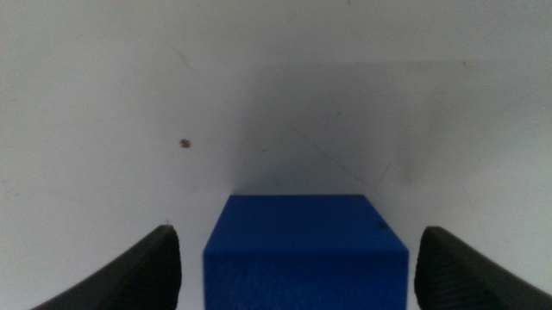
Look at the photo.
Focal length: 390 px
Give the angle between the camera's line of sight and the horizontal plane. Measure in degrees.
~81 degrees.
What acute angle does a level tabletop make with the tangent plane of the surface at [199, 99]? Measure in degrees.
~0 degrees.
